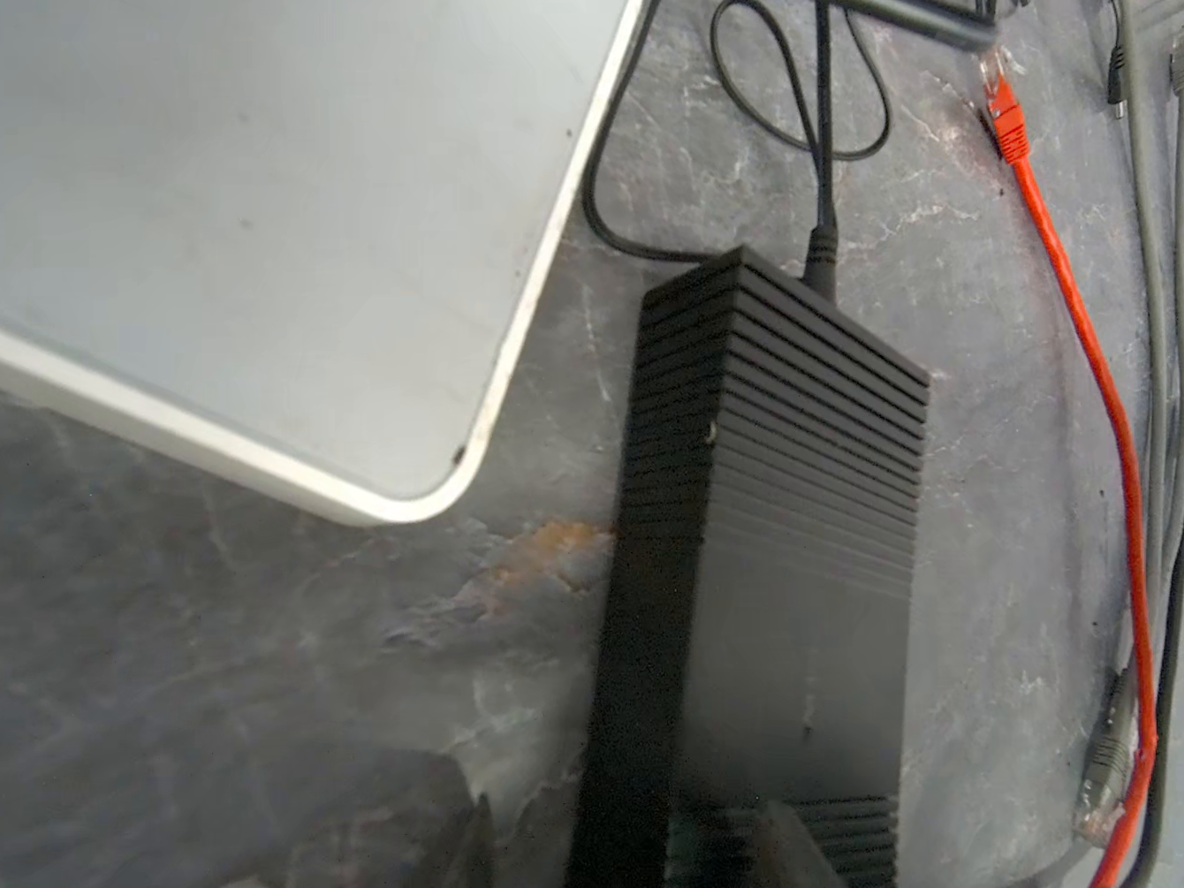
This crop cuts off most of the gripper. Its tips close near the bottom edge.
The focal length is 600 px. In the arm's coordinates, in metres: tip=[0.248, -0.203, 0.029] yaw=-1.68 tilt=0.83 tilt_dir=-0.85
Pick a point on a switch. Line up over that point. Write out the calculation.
Switch: at (760, 535)
Going straight down, the gripper lands at: (547, 817)
Offset right in the image ≈ 0.027 m
Offset up in the image ≈ 0.047 m
Image right, in the arm's axes = (cos(yaw), sin(yaw)) = (cos(-1.68), sin(-1.68)) = (-0.109, -0.994)
Image up, in the arm's axes = (-sin(yaw), cos(yaw)) = (0.994, -0.109)
Move = offset right × image right + offset up × image up = 0.027 × (-0.109, -0.994) + 0.047 × (0.994, -0.109) = (0.044, -0.032) m
Goal = tip + move = (0.248, -0.203) + (0.044, -0.032) = (0.292, -0.235) m
Length of the move = √(0.044² + (-0.032)²) = 0.054 m
Lined up to begin with (within 0.02 m)? 0.054 ≥ 0.02, so no
